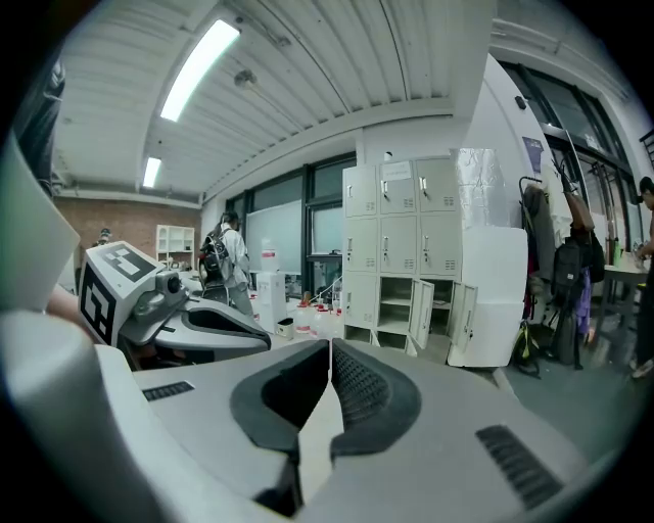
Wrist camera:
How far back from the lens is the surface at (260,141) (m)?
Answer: Approximately 2.12 m.
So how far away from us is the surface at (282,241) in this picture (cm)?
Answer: Approximately 277 cm.
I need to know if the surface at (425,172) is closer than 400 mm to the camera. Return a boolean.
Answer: False
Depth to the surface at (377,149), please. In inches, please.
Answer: Approximately 64 in.
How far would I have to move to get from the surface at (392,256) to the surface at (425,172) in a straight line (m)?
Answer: Approximately 0.74 m.
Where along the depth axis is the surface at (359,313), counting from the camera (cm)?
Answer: Approximately 132 cm.
